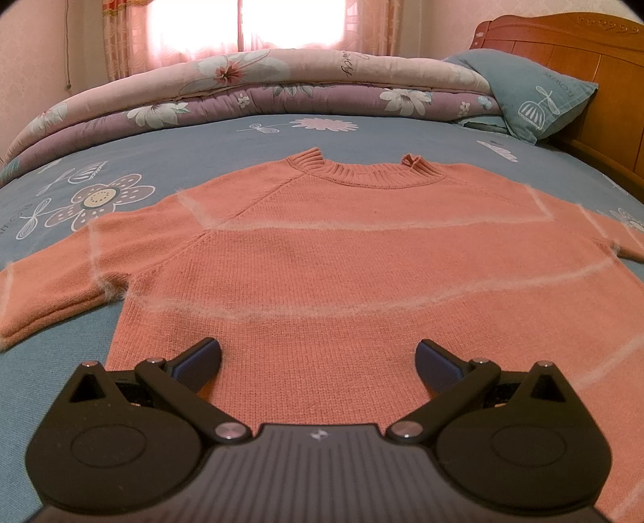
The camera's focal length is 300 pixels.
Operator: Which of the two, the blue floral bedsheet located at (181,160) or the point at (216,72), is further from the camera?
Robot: point at (216,72)
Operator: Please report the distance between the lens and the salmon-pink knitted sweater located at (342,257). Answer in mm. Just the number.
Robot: 203
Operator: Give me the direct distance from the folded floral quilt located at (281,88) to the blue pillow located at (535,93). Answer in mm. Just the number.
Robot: 802
